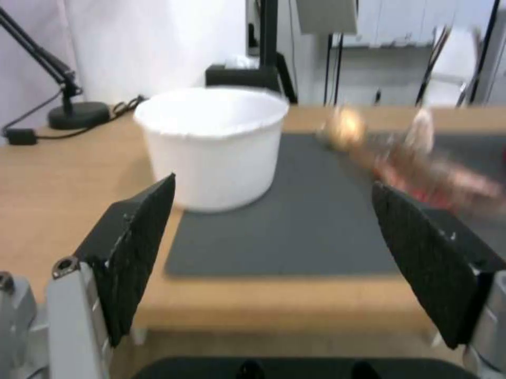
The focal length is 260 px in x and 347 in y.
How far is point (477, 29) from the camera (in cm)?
232.1
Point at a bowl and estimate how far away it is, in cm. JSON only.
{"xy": [211, 141], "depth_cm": 30.5}
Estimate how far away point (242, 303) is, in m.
0.258
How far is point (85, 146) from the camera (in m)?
0.559
